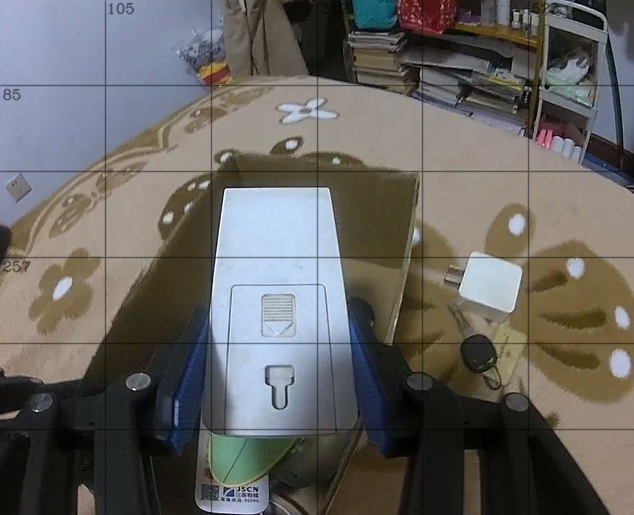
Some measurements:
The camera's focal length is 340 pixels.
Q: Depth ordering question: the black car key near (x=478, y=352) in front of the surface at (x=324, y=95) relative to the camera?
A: yep
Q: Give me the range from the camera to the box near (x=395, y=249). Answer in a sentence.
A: The distance from the camera to the box near (x=395, y=249) is 26.8 centimeters.
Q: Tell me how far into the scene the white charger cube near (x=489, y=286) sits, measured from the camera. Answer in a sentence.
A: The white charger cube near (x=489, y=286) appears at a camera distance of 24.8 centimeters.
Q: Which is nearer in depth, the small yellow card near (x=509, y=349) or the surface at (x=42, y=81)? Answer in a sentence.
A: In the depth comparison of the small yellow card near (x=509, y=349) and the surface at (x=42, y=81), the closer one is the small yellow card near (x=509, y=349).
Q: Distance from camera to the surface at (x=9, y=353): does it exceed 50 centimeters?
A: nope
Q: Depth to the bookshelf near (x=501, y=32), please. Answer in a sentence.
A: The z-distance from the camera to the bookshelf near (x=501, y=32) is 73.1 centimeters.
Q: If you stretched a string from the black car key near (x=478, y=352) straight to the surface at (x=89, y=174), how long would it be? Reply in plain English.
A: Straight-line distance, the black car key near (x=478, y=352) to the surface at (x=89, y=174): 63.1 centimeters.
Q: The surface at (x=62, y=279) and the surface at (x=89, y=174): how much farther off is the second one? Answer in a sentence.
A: Behind the surface at (x=62, y=279), at a greater camera distance, sits the surface at (x=89, y=174), by 17.1 centimeters.
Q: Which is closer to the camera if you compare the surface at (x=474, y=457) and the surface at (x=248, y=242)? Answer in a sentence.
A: Measured from the camera, the closer of the surface at (x=474, y=457) and the surface at (x=248, y=242) is the surface at (x=248, y=242).
